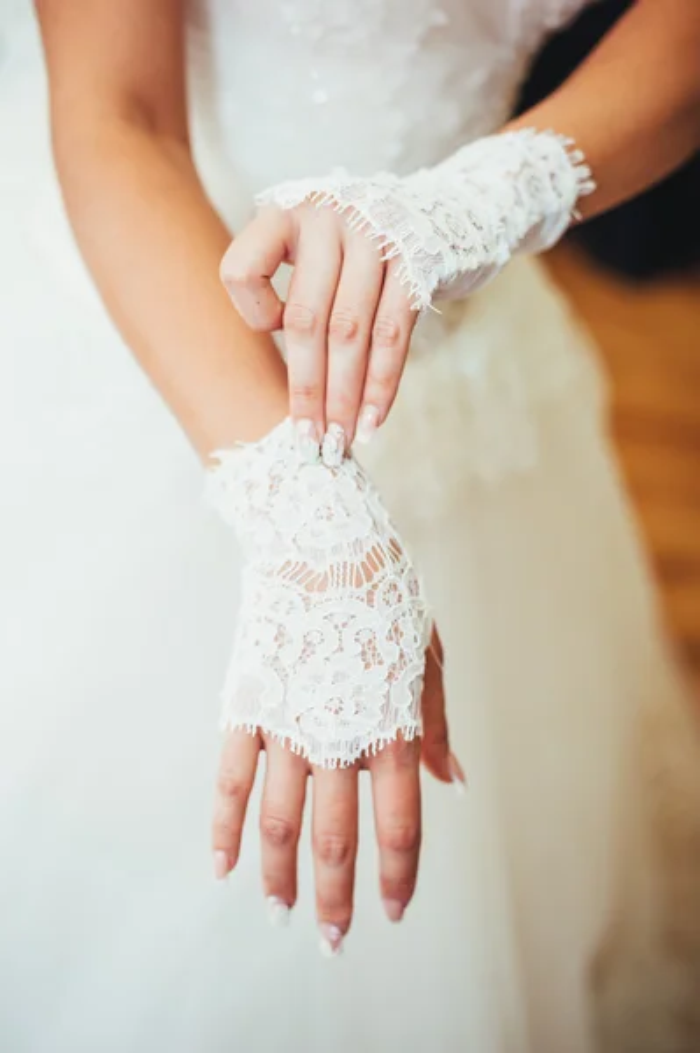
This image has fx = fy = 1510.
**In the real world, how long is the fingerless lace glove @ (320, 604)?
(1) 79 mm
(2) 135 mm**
2

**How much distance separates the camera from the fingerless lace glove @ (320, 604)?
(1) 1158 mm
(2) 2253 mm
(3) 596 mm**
3

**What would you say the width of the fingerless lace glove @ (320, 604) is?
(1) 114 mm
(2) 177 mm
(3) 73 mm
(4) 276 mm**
3

